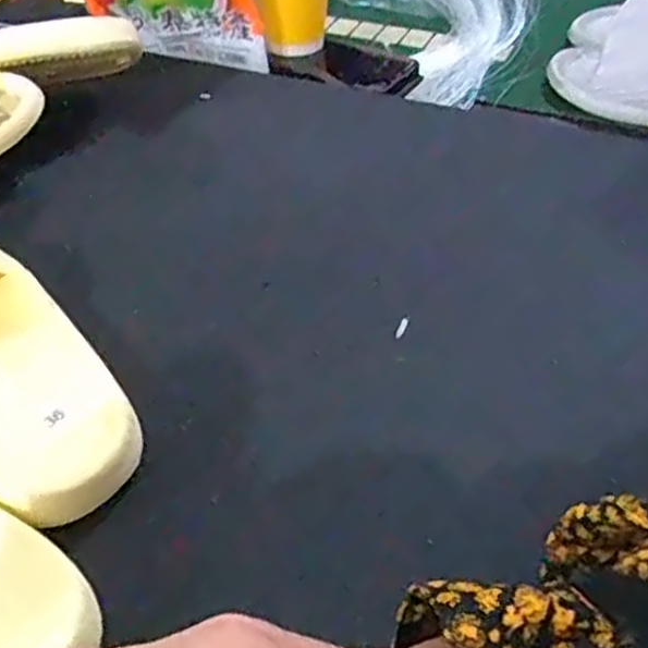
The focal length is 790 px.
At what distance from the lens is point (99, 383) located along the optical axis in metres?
0.394

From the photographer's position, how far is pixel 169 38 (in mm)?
708

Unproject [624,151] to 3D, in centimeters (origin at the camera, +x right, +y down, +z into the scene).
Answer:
(18.9, -10.9, 49.3)

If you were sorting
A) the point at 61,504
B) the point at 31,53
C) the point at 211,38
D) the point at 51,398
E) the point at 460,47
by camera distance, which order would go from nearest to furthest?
the point at 61,504
the point at 51,398
the point at 31,53
the point at 211,38
the point at 460,47

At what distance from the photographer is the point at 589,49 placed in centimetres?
81.4

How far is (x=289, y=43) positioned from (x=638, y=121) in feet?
1.093

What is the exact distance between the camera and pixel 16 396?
1.295 feet

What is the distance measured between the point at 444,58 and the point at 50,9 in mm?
507

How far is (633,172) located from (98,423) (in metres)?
0.348

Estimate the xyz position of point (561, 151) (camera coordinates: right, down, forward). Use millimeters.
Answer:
(160, -116, 525)

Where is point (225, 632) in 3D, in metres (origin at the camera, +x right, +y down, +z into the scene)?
(-0.024, 0.074, 0.197)

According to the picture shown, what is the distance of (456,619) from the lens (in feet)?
0.726

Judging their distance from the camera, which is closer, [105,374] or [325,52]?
[105,374]

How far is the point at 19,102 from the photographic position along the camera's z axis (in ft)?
1.729

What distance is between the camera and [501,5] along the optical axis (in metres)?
0.926

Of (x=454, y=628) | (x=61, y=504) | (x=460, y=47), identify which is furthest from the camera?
(x=460, y=47)

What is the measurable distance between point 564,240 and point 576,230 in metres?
0.010

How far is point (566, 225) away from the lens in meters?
0.521

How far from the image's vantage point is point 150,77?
23.78 inches

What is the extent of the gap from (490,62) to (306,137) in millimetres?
337

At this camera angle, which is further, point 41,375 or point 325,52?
point 325,52

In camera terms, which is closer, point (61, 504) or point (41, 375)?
point (61, 504)
